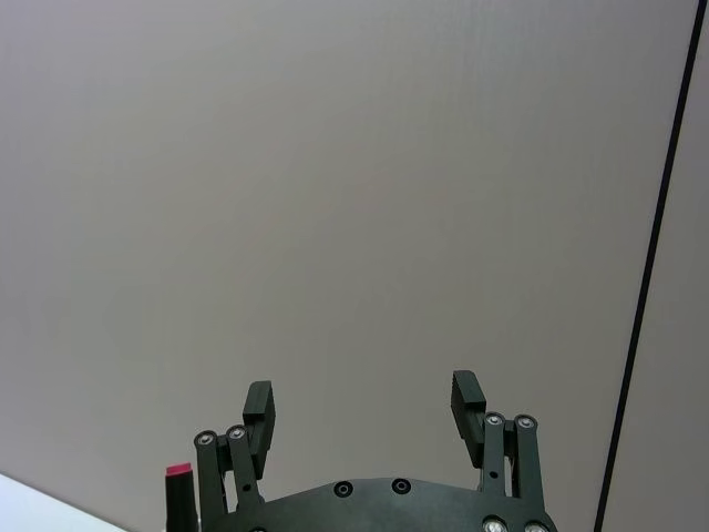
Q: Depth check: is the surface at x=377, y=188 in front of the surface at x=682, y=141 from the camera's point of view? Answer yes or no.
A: no
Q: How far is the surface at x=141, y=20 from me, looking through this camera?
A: 355 mm
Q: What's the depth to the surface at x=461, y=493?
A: 106 mm
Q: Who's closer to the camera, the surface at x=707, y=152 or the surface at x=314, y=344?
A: the surface at x=707, y=152
